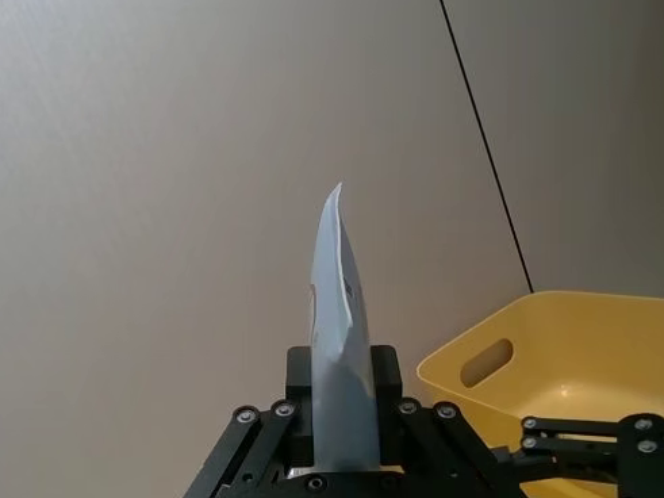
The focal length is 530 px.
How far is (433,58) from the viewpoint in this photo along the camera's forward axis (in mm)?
557

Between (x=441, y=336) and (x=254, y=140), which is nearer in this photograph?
(x=254, y=140)

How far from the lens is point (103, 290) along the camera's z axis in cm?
42.1

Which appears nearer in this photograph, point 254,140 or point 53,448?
point 53,448

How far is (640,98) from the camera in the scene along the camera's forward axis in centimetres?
69.8

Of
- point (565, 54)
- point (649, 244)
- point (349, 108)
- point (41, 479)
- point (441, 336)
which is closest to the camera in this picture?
point (41, 479)

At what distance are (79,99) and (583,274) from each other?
0.58 m

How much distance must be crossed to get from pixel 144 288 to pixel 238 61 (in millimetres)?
212

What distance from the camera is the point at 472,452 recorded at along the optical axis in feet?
0.48

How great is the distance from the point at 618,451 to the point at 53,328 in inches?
15.18

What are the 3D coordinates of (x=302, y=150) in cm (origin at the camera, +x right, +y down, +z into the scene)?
(-2.8, -9.0, 49.4)

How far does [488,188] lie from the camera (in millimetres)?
593

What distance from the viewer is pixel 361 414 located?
147mm

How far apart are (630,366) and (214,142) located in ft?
1.51

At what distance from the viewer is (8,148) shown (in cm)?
39.1

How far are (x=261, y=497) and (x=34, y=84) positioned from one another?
1.266 ft

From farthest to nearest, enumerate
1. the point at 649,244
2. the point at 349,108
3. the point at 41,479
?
the point at 649,244
the point at 349,108
the point at 41,479

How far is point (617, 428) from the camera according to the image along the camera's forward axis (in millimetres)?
202

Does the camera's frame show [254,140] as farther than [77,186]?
Yes

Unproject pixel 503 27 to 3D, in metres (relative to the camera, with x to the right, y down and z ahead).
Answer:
(0.190, -0.245, 0.597)

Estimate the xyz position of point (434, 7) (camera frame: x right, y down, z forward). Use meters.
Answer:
(0.106, -0.249, 0.556)

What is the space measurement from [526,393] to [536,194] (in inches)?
9.01

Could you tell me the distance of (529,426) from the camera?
221mm
